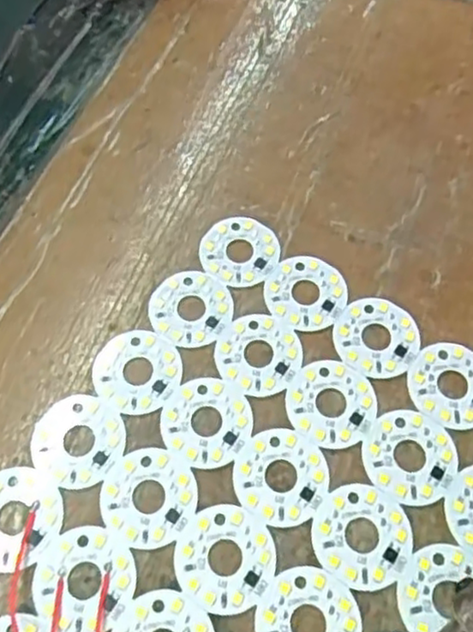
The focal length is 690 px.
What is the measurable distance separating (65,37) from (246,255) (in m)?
0.154

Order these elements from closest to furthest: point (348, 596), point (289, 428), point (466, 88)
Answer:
point (348, 596), point (289, 428), point (466, 88)

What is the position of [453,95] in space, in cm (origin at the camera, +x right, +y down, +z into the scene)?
(9.8, -9.9, 30.4)

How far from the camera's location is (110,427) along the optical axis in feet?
0.778

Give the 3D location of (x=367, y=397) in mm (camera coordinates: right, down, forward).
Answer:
(45, 28, 242)

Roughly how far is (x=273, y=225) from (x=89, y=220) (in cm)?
7.4

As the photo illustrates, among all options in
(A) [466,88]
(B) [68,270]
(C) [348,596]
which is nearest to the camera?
(C) [348,596]

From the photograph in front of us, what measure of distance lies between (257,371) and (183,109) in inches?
5.02

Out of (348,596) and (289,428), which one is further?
(289,428)

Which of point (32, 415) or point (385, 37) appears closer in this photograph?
point (32, 415)

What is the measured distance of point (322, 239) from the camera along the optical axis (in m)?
0.272

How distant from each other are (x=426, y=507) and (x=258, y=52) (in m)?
0.211

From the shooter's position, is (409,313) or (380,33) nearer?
(409,313)

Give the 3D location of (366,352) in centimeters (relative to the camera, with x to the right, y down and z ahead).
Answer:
(4.7, 1.3, 24.9)

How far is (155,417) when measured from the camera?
0.785 ft

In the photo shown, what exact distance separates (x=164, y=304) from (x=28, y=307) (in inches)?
2.00

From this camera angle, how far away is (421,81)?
1.013ft

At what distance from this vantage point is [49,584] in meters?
0.216

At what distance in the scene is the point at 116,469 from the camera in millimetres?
231

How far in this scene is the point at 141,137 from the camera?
0.292 meters

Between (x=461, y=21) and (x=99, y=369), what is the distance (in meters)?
0.241

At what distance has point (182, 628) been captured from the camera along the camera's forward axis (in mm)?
211

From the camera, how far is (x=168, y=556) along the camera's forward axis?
220 mm
